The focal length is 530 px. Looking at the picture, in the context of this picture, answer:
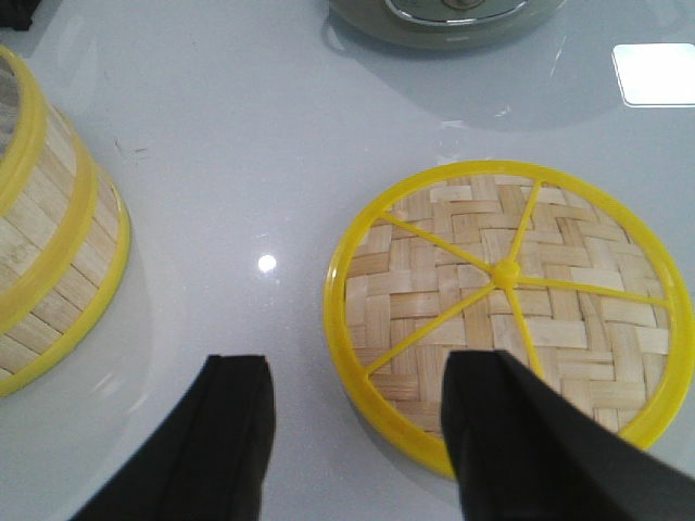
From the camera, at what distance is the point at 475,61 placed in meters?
0.484

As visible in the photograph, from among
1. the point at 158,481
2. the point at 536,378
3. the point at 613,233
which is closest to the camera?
the point at 158,481

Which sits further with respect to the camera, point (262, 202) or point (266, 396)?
point (262, 202)

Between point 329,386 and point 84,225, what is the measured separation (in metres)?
0.189

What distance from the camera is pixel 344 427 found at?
1.069 feet

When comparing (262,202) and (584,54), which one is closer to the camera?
(262,202)

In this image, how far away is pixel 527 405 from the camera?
89mm

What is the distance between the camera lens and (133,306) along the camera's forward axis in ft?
1.249

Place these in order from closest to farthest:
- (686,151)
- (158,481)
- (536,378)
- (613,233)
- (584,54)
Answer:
(158,481), (536,378), (613,233), (686,151), (584,54)

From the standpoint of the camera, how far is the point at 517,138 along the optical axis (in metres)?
0.434

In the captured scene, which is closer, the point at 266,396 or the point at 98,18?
the point at 266,396

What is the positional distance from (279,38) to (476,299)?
1.126 feet

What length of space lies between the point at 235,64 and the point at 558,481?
0.499 m

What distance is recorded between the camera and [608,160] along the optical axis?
41.5cm

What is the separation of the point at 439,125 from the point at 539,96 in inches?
3.52

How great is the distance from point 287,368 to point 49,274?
15.5 centimetres

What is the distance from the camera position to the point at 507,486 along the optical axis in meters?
0.076

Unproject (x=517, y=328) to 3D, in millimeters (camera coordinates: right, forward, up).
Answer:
(100, 308, -46)

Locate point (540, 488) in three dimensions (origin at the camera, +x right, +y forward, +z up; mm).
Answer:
(27, 75, -34)

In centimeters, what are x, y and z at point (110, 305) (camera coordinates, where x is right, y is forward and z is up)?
(-16.6, 38.2, -4.1)

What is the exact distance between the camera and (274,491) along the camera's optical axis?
1.017 feet

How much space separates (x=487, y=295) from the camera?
31.8 cm

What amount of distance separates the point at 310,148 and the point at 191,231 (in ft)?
0.390
